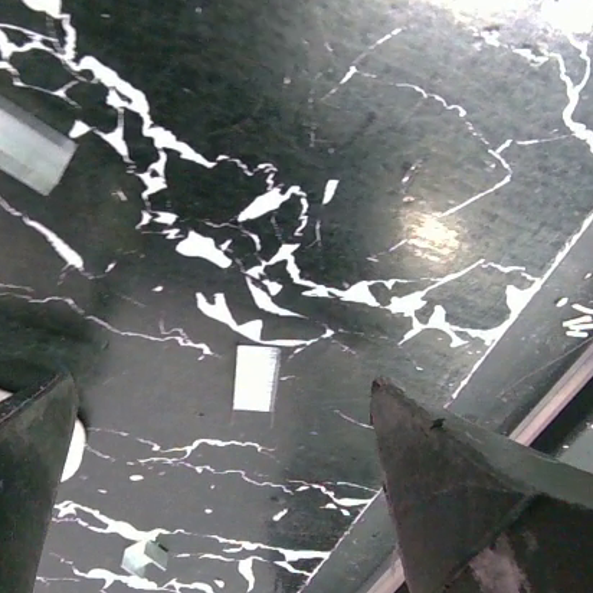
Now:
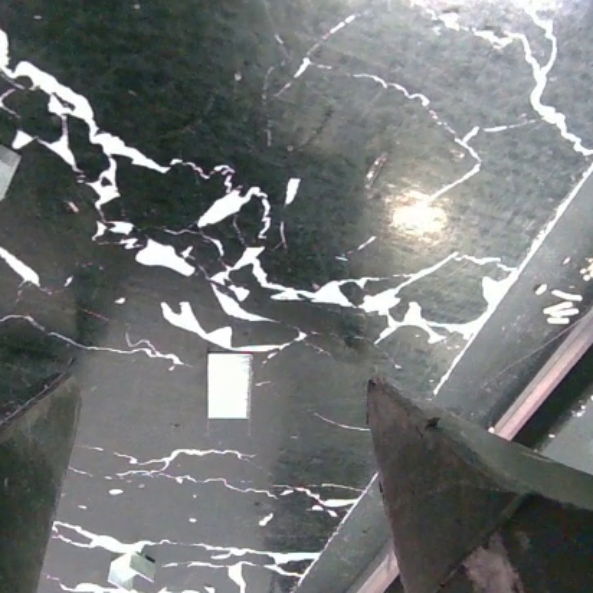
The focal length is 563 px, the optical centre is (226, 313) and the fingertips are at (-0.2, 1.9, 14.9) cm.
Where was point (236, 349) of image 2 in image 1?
[265, 342]
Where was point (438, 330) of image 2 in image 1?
[460, 334]
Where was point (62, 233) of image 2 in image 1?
[108, 220]
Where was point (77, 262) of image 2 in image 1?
[119, 249]
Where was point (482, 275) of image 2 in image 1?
[507, 283]
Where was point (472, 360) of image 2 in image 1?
[491, 368]
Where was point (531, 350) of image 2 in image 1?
[549, 361]
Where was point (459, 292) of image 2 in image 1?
[484, 299]
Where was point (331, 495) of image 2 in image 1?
[346, 494]
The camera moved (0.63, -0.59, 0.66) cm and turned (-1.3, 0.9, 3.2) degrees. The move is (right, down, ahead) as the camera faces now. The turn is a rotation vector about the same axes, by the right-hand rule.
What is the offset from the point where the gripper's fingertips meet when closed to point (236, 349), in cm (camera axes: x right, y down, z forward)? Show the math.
Match in image 1: (265, 342)
Lens distortion: small
Corrected for the turn = (265, 342) rotated by (1.3, -0.9, -3.2) degrees = (257, 327)
Disparity in y = 327 - 349 = -22 px
Pixels from centre = 327 - 313 = 14 px
Depth = (focal length * move down - pixels from centre * move ahead) / disparity = (563 * (-0.59) - 14 * 0.66) / (-22) = (-332.17 - 9.24) / (-22) = -341.41 / (-22) = 15.5 cm
Right of the camera = (x - centre x) * depth / focal length = (236 - 226) * 15.5 / 563 = 0.3 cm
Down from the camera = (y - centre y) * depth / focal length = (349 - 313) * 15.5 / 563 = 1.0 cm
From the fingertips = (right, down, depth) - fingertips = (0.3, 1.0, 15.5) - (-0.2, 1.9, 14.9) = (0.5, -0.9, 0.6) cm
Between the fingers? maybe
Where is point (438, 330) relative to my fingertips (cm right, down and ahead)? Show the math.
Match in image 1: (460, 334)
Lens distortion: small
Corrected for the turn = (460, 334) rotated by (1.3, -0.9, -3.2) degrees = (450, 308)
Disparity in y = 308 - 330 = -22 px
Pixels from centre = 308 - 313 = -5 px
Depth = (focal length * move down - pixels from centre * move ahead) / disparity = (563 * (-0.59) - (-5) * 0.66) / (-22) = (-332.17 - (-3.3)) / (-22) = -328.87 / (-22) = 14.9 cm
Right of the camera = (x - centre x) * depth / focal length = (438 - 226) * 14.9 / 563 = 5.6 cm
Down from the camera = (y - centre y) * depth / focal length = (330 - 313) * 14.9 / 563 = 0.4 cm
From the fingertips = (right, down, depth) - fingertips = (5.6, 0.4, 14.9) - (-0.2, 1.9, 14.9) = (5.8, -1.5, 0.0) cm
Between the fingers? no
